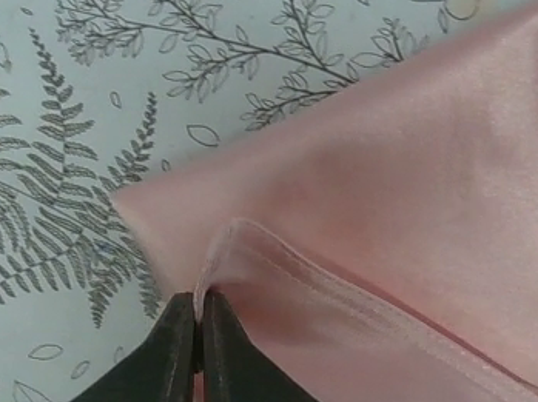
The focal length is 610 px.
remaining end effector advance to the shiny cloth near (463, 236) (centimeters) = 3
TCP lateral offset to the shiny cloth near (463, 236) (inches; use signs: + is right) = 3
